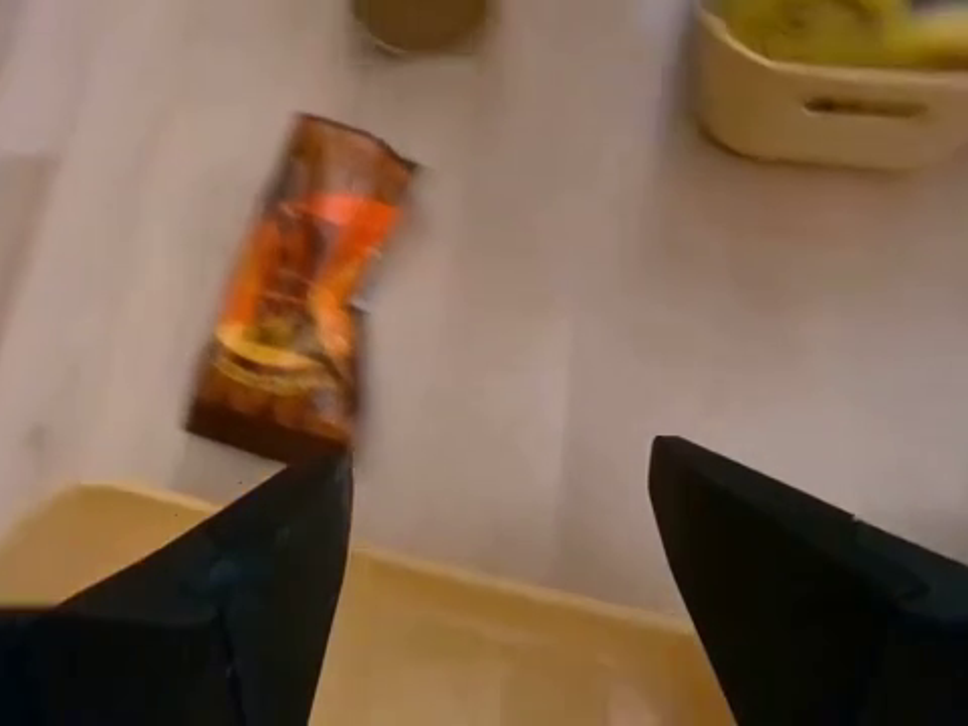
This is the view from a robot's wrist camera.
[request] If you had to point to where the orange-brown packet located at [297, 285] is, would you point left or right of centre?
[reply] left
[request] If the orange-brown packet located at [297, 285] were pushed a little toward the left edge of the frame, would it get farther from the centre?
[reply] yes
